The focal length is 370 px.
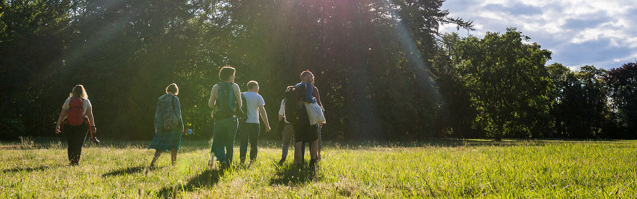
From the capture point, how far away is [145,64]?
19188 mm

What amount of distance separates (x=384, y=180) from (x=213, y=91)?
3.14 m

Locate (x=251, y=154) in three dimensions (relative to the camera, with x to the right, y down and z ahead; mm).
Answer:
(-1338, 1098, 7500)

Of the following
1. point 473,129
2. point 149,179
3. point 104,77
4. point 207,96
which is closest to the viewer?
point 149,179

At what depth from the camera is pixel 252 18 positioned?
19609 mm

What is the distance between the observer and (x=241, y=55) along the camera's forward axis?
2025 centimetres

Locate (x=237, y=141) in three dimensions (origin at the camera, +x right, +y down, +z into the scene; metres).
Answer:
(-3.44, 1.79, 15.77)

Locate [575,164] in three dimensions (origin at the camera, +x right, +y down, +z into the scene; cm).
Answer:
(411, 104, 597)

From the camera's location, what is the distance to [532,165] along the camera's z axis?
585 cm

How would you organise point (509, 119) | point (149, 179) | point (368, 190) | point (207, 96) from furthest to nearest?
point (509, 119) > point (207, 96) > point (149, 179) > point (368, 190)

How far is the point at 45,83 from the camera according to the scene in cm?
2034

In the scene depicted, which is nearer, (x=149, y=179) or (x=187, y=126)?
(x=149, y=179)

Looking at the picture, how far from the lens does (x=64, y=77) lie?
19.0 m

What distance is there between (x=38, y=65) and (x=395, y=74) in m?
19.2

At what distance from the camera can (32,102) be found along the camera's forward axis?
2098cm

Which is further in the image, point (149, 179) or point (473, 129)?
point (473, 129)

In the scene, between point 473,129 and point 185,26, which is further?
point 473,129

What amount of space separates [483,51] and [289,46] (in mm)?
18264

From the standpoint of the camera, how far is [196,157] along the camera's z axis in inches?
324

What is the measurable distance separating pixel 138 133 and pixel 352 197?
788 inches

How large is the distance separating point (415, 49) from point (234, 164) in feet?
61.2

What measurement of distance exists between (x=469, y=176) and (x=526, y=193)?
1157mm

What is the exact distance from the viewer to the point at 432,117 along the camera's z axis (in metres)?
24.7
